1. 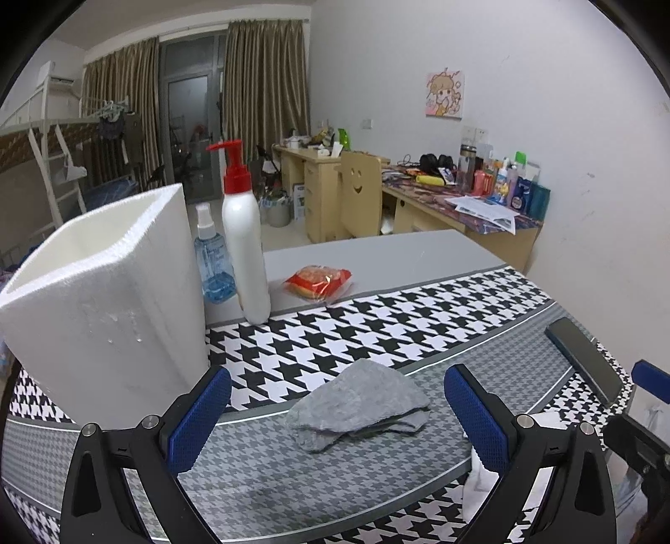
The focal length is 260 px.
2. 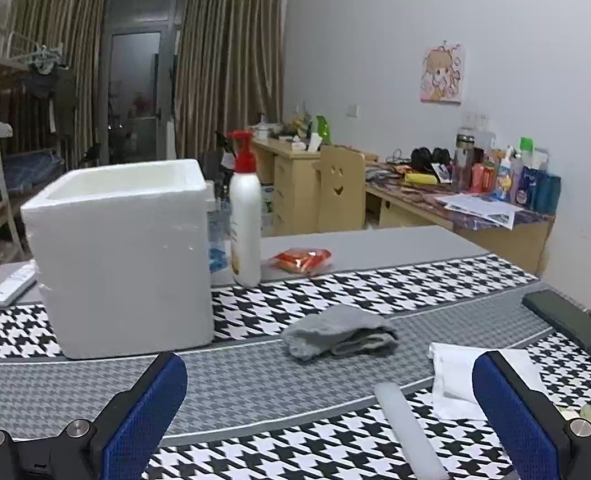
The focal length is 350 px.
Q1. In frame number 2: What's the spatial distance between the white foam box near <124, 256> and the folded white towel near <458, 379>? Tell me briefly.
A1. Somewhere around 31.5 centimeters.

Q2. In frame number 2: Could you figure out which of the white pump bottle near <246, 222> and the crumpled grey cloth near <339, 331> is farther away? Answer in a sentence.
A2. It would be the white pump bottle.

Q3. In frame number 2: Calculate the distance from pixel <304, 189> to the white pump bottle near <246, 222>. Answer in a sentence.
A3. It's about 158.7 centimeters.

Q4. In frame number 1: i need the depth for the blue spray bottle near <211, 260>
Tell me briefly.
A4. 29.4 centimeters, roughly.

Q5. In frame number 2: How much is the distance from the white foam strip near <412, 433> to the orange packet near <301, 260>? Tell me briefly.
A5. Roughly 30.8 centimeters in a straight line.

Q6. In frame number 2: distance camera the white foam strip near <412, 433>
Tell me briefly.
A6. Roughly 22.4 centimeters.

